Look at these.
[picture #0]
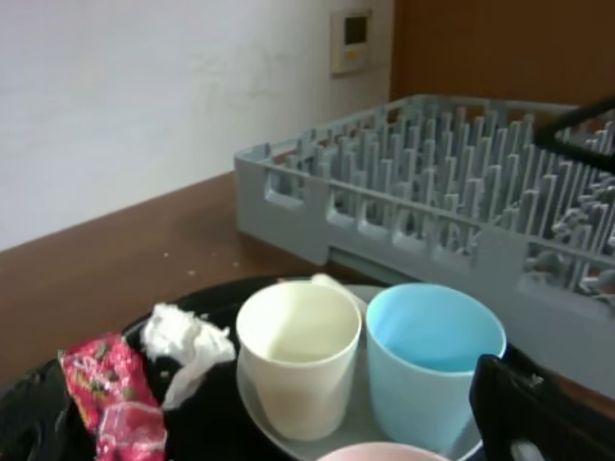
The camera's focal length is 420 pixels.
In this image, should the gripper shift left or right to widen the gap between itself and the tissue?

Right.

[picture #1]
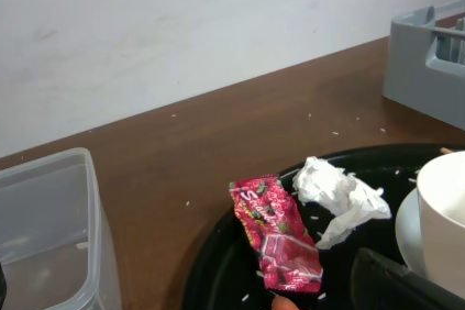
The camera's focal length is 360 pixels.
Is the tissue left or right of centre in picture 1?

Right.

